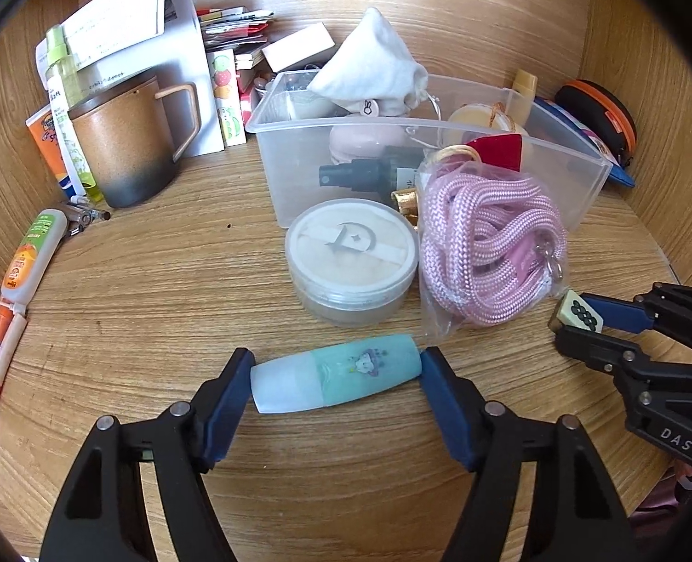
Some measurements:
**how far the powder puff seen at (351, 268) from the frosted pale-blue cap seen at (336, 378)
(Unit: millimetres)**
Approx. 48 mm.

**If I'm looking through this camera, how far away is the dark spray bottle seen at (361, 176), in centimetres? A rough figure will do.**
Approx. 15 cm.

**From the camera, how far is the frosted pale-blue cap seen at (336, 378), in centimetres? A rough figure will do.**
Approx. 11 cm.

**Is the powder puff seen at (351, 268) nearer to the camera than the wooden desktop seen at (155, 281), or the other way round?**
The powder puff.

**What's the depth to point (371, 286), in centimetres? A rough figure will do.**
Approx. 12 cm.

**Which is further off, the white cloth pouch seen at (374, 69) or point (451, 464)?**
The white cloth pouch seen at (374, 69).

